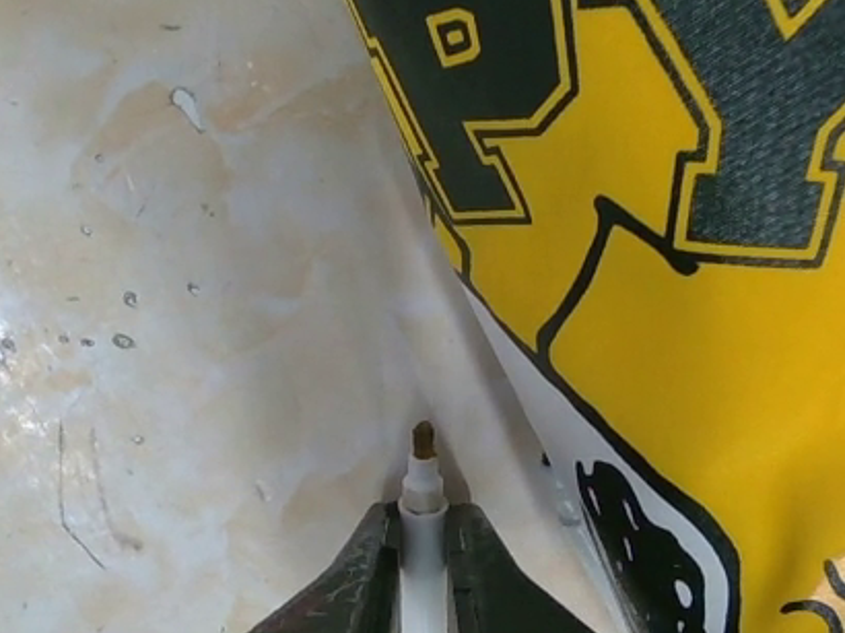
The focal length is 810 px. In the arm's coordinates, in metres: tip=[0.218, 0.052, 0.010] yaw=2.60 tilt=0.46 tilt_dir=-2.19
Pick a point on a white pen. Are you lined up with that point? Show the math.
White pen: at (423, 580)
Spot straight below the gripper: (428, 509)
Error right in the image ≈ -0.001 m
Error up in the image ≈ -0.010 m
Image right, in the arm's axes = (cos(yaw), sin(yaw)) = (cos(2.60), sin(2.60)) = (-0.857, 0.516)
Image up, in the arm's axes = (-sin(yaw), cos(yaw)) = (-0.516, -0.857)
Move = error right * image right + error up * image up = -0.001 * (-0.857, 0.516) + (-0.010) * (-0.516, -0.857) = (0.006, 0.008) m
Target = tip + move = (0.218, 0.052) + (0.006, 0.008) = (0.224, 0.060) m
Length of the move = sqrt(0.006^2 + 0.008^2) = 0.010 m
Lined up (within 0.02 m)? 0.010 < 0.02, so yes
